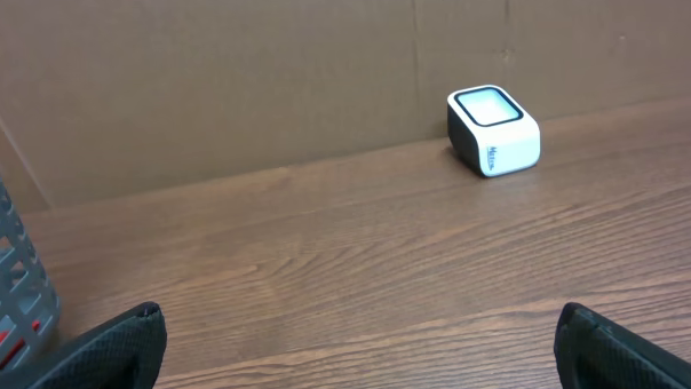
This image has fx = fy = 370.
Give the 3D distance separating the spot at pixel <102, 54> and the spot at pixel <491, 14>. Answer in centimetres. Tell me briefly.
The spot at pixel <102, 54> and the spot at pixel <491, 14> are 57.4 cm apart.
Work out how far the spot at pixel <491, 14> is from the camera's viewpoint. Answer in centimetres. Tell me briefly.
The estimated depth of the spot at pixel <491, 14> from the camera is 55.3 cm.
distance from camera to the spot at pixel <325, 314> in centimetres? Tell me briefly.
The depth of the spot at pixel <325, 314> is 33.2 cm.
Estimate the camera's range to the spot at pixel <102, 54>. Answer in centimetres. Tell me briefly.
Measured from the camera, the spot at pixel <102, 54> is 53.4 cm away.
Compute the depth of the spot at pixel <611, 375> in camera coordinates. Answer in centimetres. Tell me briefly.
The spot at pixel <611, 375> has a depth from the camera of 6.7 cm.
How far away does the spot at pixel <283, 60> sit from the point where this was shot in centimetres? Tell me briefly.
The camera sees the spot at pixel <283, 60> at a depth of 55.9 cm.
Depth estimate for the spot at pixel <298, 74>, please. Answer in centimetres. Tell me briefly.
Measured from the camera, the spot at pixel <298, 74> is 57.1 cm away.
